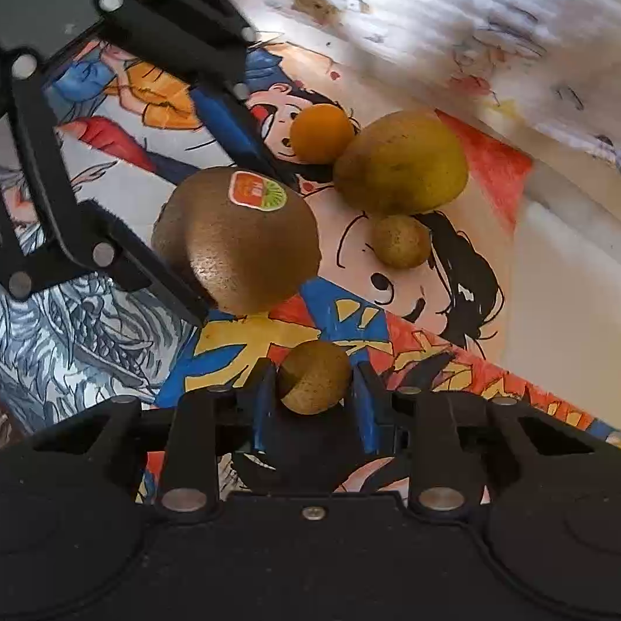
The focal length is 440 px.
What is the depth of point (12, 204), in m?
0.17
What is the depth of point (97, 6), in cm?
11.2
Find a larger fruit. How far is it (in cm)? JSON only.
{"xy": [404, 164], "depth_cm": 19.7}
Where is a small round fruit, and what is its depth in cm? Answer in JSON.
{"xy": [320, 132], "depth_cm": 22.0}
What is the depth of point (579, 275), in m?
0.26
